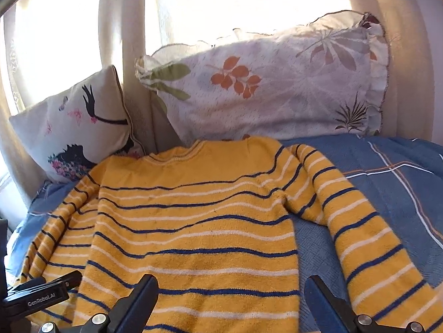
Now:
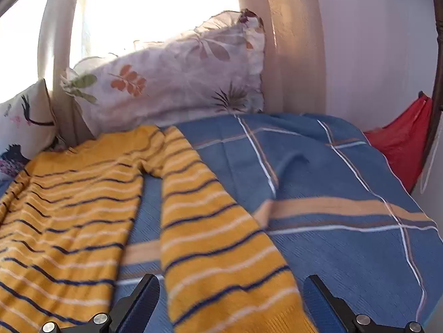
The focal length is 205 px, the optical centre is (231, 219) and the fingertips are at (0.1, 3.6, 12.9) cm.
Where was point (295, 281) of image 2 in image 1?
out of view
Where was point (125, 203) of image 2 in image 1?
[277, 262]
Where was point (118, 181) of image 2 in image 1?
[253, 220]
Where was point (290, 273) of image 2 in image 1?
out of view
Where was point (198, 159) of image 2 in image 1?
[372, 208]
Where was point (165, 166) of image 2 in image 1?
[327, 210]
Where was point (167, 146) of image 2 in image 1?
[317, 177]
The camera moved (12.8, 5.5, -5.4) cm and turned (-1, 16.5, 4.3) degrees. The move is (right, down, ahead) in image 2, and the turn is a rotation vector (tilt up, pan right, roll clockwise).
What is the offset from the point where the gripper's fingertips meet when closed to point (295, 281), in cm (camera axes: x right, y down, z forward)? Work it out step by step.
Match in image 1: out of view, so can't triangulate
Depth by eye ≈ 15.4 cm
Right of the camera ≈ 5.1 cm
Down from the camera ≈ 5.0 cm
Offset = (right, down, depth) - fingertips = (5.1, 5.0, 15.4) - (0.1, 3.6, 12.9) = (5.0, 1.4, 2.5) cm
Would the fingertips close on that exact spot? no
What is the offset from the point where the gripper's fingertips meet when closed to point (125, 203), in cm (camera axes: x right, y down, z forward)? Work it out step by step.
Match in image 1: (277, 262)
Lens distortion: too large to triangulate
Depth by eye ≈ 23.7 cm
Right of the camera ≈ -13.5 cm
Down from the camera ≈ -2.0 cm
Offset = (right, down, depth) - fingertips = (-13.5, -2.0, 23.7) - (0.1, 3.6, 12.9) = (-13.6, -5.6, 10.8) cm
Would the fingertips close on that exact spot? no
